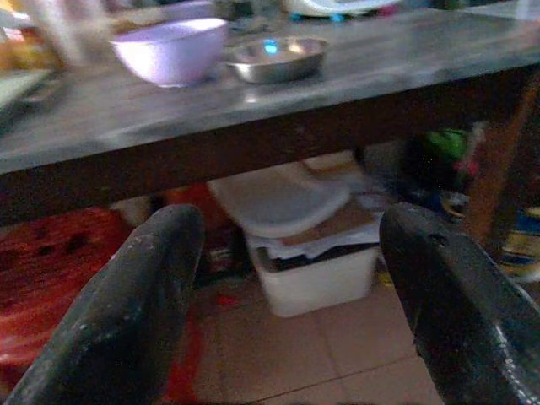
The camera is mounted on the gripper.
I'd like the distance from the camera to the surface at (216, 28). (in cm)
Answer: Approximately 41.1cm.
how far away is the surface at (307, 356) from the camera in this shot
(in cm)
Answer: Close to 85.0cm.
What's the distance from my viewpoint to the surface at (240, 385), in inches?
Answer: It's about 32.4in away.
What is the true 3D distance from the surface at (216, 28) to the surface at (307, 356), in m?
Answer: It comes to 0.756m.
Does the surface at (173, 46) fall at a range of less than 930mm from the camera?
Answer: yes
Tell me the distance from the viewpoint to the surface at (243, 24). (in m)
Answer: Estimated at 0.771m.
